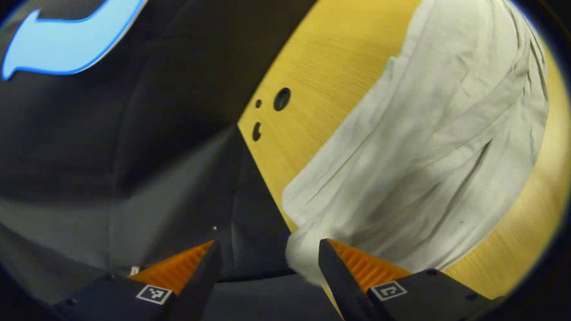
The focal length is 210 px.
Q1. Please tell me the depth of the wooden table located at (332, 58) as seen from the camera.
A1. 330 mm

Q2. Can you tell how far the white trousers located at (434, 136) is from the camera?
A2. 163 mm

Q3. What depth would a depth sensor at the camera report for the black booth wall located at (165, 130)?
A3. 398 mm

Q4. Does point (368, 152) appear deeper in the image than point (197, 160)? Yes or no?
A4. no

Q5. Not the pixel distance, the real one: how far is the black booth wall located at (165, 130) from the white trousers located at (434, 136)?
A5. 480 mm

